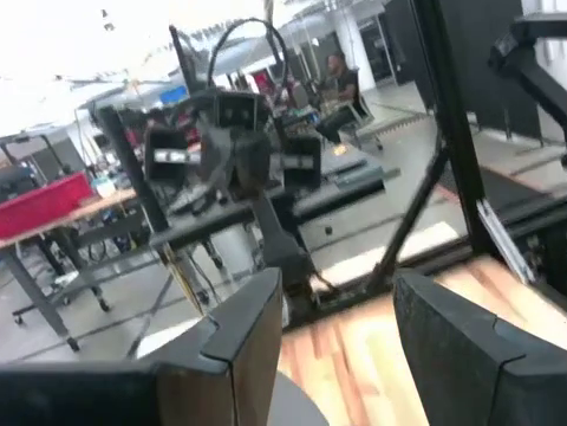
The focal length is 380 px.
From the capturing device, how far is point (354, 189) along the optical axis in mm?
1151

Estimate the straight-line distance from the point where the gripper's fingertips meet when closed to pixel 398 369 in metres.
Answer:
0.499

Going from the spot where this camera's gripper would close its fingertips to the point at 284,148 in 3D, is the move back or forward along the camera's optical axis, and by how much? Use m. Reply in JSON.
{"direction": "forward", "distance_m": 0.331}

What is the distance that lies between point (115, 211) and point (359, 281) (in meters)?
2.966

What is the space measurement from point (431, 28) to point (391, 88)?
4.856 m

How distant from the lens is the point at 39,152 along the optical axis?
4157mm

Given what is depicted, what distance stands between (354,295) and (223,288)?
7.959ft

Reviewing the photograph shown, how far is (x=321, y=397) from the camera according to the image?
0.549m

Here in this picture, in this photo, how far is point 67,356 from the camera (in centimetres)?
289.4

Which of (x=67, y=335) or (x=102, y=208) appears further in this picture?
(x=67, y=335)

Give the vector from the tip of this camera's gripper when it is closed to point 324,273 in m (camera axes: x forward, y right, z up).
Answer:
(0.725, 0.074, -0.113)

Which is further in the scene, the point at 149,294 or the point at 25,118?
the point at 25,118

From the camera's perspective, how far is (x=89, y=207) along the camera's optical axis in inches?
99.94

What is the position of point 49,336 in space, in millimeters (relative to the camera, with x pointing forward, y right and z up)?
(3277, -1958, -1034)

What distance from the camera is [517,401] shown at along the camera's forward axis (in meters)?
0.053

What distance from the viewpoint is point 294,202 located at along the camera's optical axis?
1221mm

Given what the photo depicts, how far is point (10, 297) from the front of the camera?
4730mm

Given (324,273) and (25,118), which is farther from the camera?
(25,118)

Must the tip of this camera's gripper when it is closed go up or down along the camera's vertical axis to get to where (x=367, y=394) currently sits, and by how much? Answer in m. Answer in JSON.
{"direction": "down", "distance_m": 0.231}

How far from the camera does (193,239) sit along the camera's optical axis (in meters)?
1.154

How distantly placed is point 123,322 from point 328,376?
2898 millimetres

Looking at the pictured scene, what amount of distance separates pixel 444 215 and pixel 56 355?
3.053 meters

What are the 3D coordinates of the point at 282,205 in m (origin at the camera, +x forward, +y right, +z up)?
(1.186, 0.000, 0.023)

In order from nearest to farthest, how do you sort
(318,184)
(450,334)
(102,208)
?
(450,334) → (318,184) → (102,208)

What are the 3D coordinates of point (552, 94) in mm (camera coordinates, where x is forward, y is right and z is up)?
(656, 482, 213)

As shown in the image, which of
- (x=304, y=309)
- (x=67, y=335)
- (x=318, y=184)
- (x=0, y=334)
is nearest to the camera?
(x=318, y=184)

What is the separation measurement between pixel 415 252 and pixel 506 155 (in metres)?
3.004
